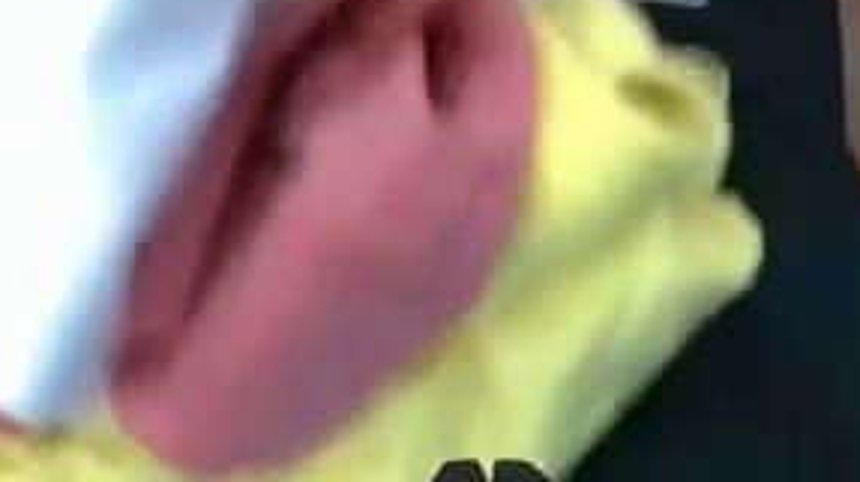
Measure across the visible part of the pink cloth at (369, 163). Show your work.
Actual span ≈ 4.7 cm
Edge pixels: (229, 96), (507, 230)
Span in pixels = √((507 − 229)² + (230 − 96)²) = 309 px
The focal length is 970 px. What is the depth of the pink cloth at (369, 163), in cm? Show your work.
Distance = focal length × actual span ÷ span in pixels = 970 × 4.7 ÷ 309 = 14.8 cm
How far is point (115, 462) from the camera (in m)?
0.171
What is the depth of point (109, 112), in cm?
13.5
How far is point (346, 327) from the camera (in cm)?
14.9
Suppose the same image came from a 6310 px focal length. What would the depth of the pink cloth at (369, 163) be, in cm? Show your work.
Distance = focal length × actual span ÷ span in pixels = 6310 × 4.7 ÷ 309 = 96.0 cm
